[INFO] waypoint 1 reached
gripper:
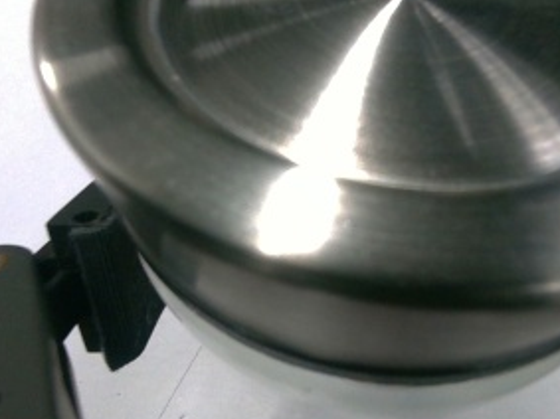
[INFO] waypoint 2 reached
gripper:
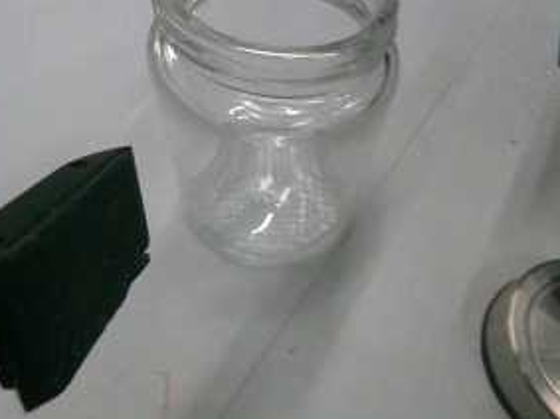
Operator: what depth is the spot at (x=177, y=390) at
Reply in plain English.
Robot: From where the picture was taken, the spot at (x=177, y=390) is about 152 mm away.
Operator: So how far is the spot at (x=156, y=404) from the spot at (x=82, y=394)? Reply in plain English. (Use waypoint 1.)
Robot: The segment joining the spot at (x=156, y=404) and the spot at (x=82, y=394) has a length of 33 mm.
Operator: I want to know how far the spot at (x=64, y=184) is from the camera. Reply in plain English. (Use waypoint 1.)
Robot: Seen from the camera, the spot at (x=64, y=184) lies at a depth of 255 mm.
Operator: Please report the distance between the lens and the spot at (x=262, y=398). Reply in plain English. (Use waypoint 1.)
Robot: By my estimate, the spot at (x=262, y=398) is 187 mm from the camera.
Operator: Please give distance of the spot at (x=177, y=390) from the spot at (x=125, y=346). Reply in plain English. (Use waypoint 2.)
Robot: Straight-line distance, the spot at (x=177, y=390) to the spot at (x=125, y=346): 25 mm.
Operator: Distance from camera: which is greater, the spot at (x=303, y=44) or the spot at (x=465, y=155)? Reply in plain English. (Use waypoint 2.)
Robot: Of the spot at (x=303, y=44) and the spot at (x=465, y=155), the more remote from the camera is the spot at (x=303, y=44).
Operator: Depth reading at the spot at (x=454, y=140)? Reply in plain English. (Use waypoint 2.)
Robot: In camera coordinates, the spot at (x=454, y=140) has a depth of 220 mm.
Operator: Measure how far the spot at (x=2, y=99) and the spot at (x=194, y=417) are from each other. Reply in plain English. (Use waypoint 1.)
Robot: distance from the spot at (x=2, y=99) to the spot at (x=194, y=417) is roughly 237 mm
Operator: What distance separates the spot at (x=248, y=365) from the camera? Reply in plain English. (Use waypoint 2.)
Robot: The depth of the spot at (x=248, y=365) is 157 mm.
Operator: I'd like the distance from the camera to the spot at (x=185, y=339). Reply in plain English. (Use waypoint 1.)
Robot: From where the picture was taken, the spot at (x=185, y=339) is about 204 mm away.
